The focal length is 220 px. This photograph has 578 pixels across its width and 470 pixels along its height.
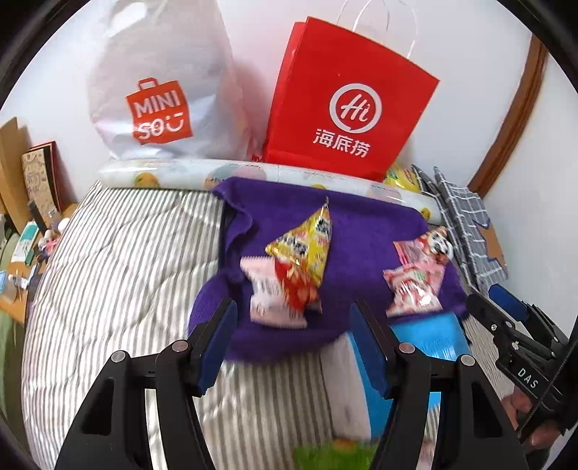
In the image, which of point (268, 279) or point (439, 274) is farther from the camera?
point (439, 274)

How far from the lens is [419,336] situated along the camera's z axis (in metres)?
0.161

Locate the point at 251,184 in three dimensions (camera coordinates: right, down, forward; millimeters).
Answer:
(-55, -80, 278)

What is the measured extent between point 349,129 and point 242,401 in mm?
373

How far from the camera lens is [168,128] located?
0.752 ft

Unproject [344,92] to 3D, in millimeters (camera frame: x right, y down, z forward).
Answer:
(74, -223, 259)

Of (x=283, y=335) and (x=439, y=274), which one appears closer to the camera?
(x=283, y=335)

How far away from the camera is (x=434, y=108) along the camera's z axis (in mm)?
382

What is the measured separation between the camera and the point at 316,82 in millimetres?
247

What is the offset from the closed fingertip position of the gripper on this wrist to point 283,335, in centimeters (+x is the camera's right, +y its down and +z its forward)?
(-0.7, 3.4, 3.1)

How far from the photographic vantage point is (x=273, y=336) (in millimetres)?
159

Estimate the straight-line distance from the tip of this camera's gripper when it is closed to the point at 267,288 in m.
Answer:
0.070

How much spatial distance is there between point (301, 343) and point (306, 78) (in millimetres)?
317

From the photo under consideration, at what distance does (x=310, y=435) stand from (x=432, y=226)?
0.469m

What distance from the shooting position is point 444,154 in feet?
1.600

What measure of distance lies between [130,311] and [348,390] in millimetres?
203

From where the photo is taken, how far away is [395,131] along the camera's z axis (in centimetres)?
30.8

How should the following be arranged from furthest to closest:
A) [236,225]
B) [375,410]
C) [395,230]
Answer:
[395,230]
[236,225]
[375,410]

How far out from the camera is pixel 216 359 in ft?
0.256

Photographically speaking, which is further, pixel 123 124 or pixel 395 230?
pixel 395 230

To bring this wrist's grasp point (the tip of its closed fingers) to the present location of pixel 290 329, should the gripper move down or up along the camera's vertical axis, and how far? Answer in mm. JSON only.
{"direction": "down", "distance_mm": 34}

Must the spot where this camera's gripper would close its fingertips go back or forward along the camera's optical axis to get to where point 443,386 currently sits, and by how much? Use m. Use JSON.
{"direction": "back", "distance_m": 0.073}

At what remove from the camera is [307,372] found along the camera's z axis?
0.584 feet

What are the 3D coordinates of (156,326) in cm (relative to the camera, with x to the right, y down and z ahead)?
(-12.4, 7.3, 16.5)

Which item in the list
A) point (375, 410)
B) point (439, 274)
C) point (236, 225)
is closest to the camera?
point (375, 410)

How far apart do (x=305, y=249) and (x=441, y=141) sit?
53.3cm

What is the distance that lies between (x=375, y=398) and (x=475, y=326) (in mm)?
295
